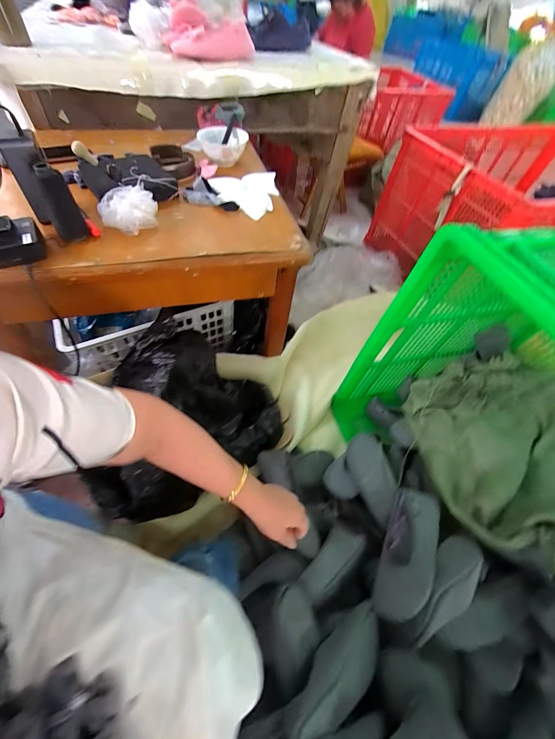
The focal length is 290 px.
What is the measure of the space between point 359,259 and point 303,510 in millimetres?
1010

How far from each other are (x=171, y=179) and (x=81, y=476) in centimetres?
58.6

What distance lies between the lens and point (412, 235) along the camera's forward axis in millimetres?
1347

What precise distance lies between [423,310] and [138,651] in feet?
2.329

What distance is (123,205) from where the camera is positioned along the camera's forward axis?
46.5 cm

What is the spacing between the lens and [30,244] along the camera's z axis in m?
0.406

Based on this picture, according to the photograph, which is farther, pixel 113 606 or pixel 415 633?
pixel 415 633

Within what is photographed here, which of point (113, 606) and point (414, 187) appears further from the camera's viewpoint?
point (414, 187)

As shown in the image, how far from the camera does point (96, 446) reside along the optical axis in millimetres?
284

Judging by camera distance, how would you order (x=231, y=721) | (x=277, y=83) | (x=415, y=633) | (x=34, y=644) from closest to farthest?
(x=34, y=644), (x=231, y=721), (x=415, y=633), (x=277, y=83)

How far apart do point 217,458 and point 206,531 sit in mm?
419

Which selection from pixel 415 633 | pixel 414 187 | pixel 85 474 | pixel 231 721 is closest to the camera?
pixel 231 721

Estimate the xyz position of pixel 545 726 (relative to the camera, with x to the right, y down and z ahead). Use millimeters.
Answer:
(456, 606, 581)

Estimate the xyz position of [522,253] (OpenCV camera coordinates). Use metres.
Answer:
(0.382, -0.189, 0.464)

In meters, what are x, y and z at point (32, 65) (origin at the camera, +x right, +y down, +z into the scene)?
(-0.617, -0.769, 0.622)

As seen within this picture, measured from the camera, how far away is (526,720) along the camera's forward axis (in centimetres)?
58.8

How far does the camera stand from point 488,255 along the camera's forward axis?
0.441 metres

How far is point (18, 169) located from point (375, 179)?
1.963 metres

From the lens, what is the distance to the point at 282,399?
0.933m

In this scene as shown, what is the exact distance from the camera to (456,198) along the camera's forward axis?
41.35 inches

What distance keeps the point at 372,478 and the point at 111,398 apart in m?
0.647

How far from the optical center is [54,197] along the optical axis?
403 millimetres

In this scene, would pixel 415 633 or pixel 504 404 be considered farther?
pixel 504 404
